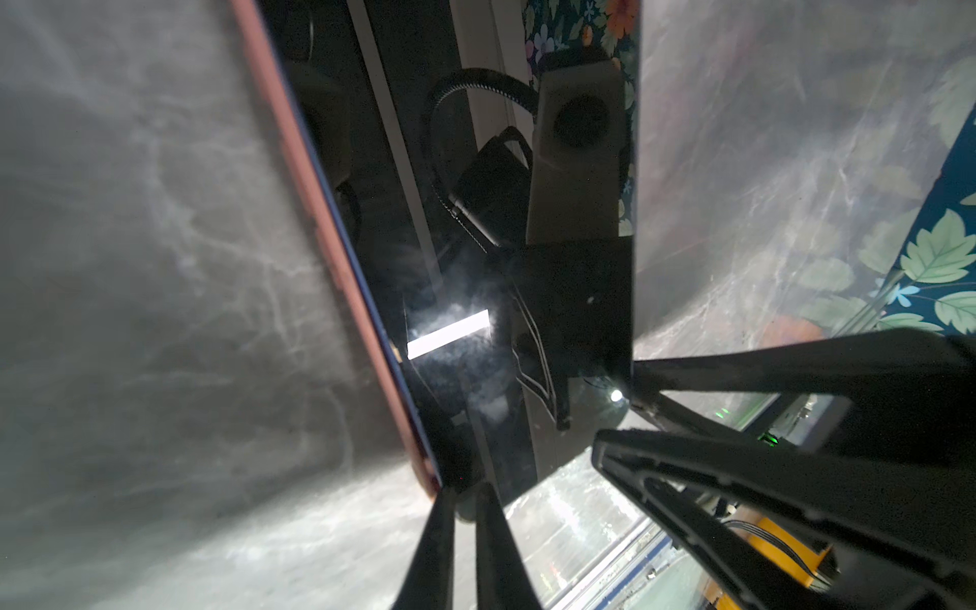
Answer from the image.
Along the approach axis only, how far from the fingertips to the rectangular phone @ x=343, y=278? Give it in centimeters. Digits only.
0.5
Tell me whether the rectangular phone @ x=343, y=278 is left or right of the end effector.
left
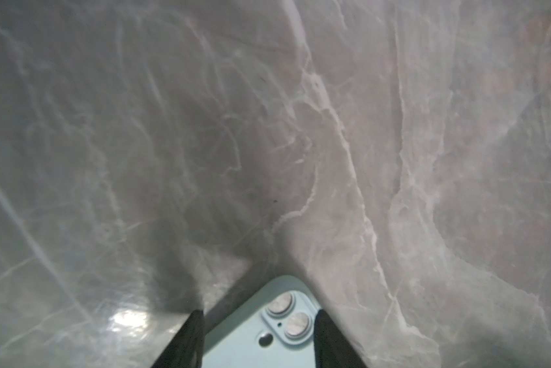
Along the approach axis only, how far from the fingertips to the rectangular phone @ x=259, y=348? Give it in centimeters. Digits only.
0.6
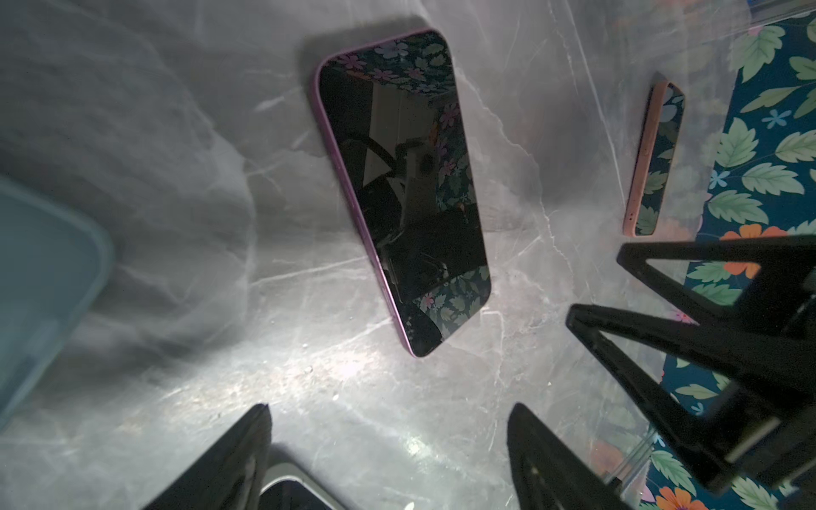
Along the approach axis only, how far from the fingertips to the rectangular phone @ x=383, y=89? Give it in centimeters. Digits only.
7.6
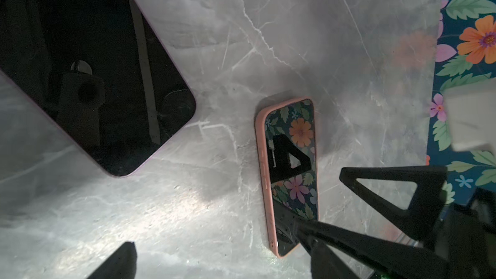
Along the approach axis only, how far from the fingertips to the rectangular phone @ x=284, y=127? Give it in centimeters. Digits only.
12.2
